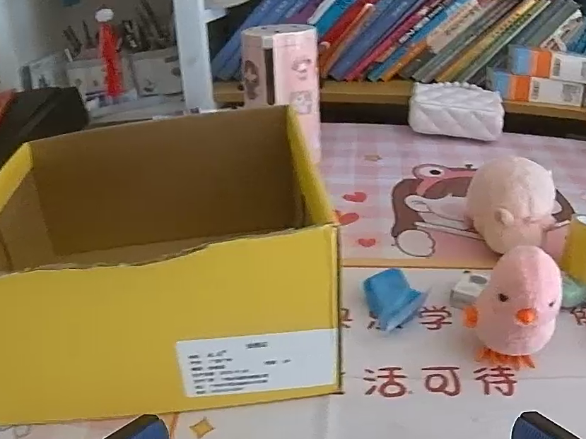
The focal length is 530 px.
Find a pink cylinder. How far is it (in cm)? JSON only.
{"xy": [280, 75], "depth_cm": 50.8}
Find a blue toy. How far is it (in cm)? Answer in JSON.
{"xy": [394, 298], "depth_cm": 36.7}
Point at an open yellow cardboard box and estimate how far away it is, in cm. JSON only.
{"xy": [143, 319], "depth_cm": 25.7}
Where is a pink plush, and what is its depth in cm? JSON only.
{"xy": [514, 202], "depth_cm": 40.1}
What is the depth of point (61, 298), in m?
0.238
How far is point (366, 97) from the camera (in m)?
0.731
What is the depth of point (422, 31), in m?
0.722
